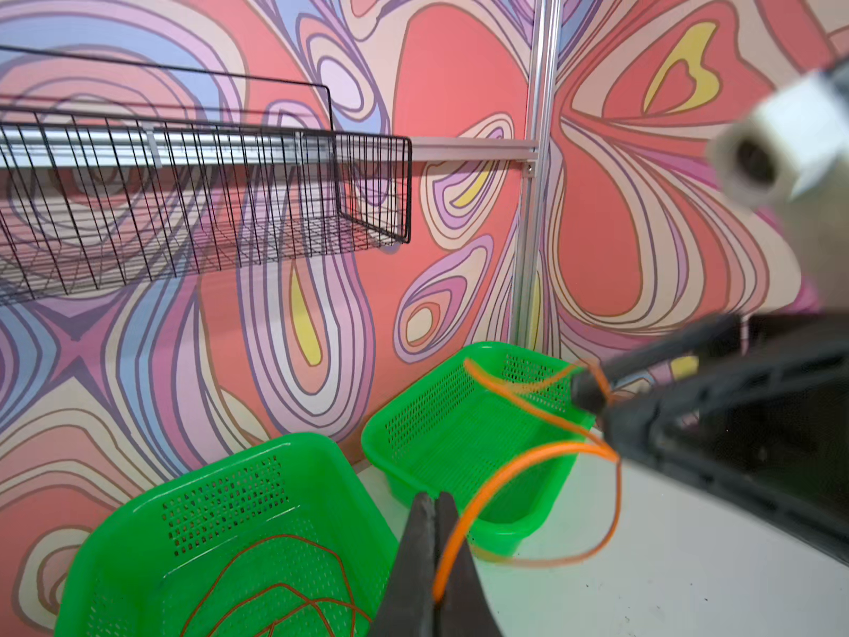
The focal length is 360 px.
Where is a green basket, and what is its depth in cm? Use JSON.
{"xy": [149, 562], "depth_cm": 39.9}
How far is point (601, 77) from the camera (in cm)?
56.8
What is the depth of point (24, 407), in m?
0.338
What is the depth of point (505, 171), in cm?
66.3
